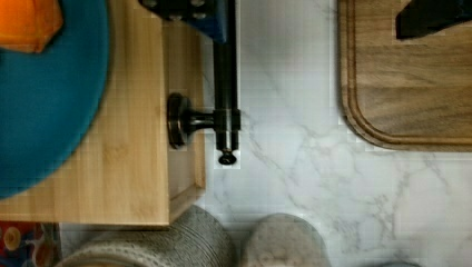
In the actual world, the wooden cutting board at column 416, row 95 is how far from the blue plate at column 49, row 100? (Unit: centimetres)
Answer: 34.1
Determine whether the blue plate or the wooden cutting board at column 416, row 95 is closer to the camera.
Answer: blue plate
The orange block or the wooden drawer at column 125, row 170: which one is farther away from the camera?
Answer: wooden drawer
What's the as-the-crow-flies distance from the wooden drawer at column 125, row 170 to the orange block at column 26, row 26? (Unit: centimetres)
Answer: 12.1
